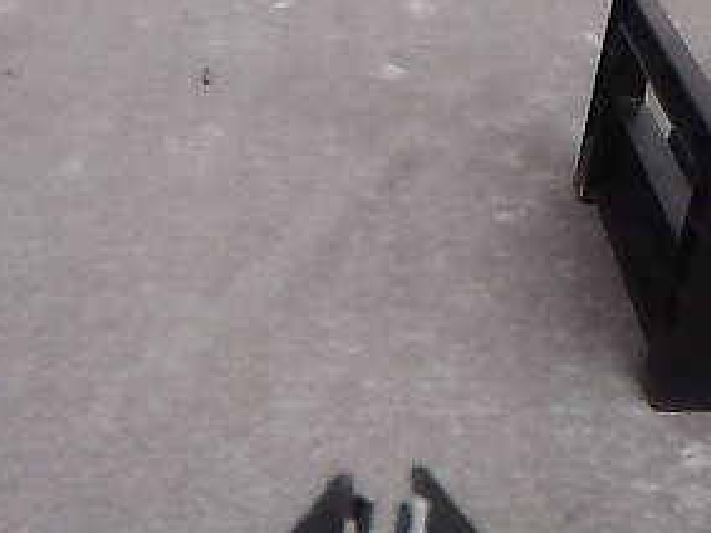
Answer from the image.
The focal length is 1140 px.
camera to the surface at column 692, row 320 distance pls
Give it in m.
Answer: ~0.298 m
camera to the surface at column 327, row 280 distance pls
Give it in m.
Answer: ~0.351 m
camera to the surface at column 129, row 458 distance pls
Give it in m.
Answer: ~0.284 m
